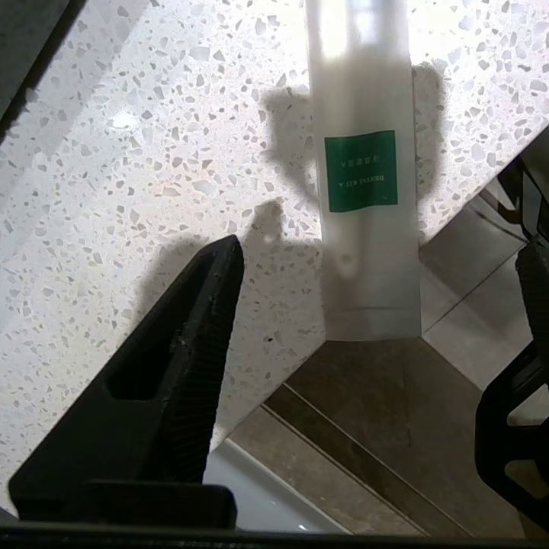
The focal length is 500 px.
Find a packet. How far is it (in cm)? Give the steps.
Location: (364, 175)
Edges: (317, 171), (415, 165)
Size in the image = √((415 − 317)² + (171 − 165)²) = 98 px
Actual size ≈ 3.7 cm
Distance from the camera = focal length × actual size / size in the image = 500 × 3.7 / 98 = 18.9 cm
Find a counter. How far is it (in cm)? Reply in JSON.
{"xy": [104, 191], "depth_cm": 20.5}
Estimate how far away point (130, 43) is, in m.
0.184
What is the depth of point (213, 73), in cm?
18.6
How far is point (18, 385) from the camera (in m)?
0.242
